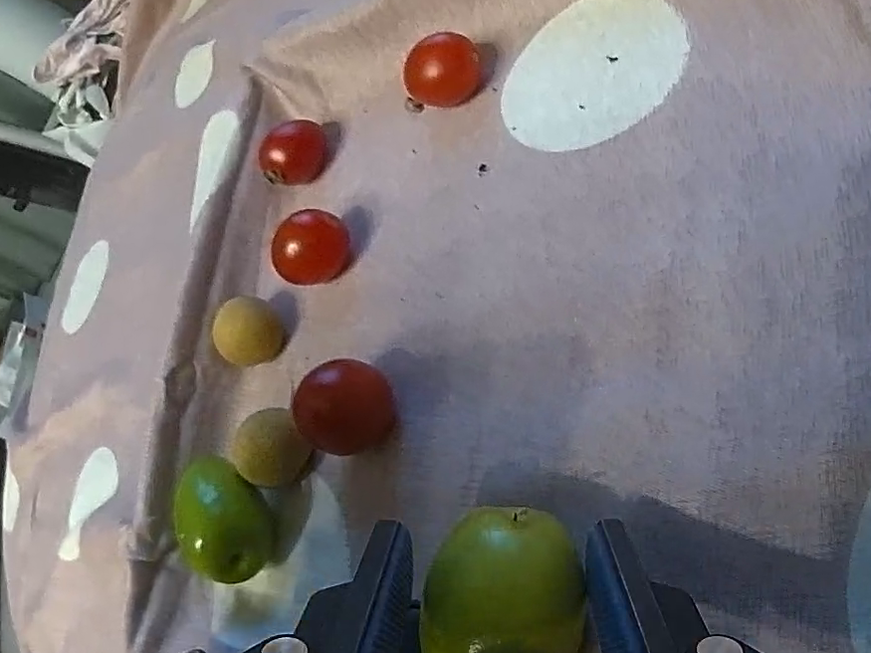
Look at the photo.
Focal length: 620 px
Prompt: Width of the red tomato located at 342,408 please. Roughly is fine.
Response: 3 cm

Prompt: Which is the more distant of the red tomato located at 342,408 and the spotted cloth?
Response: The red tomato

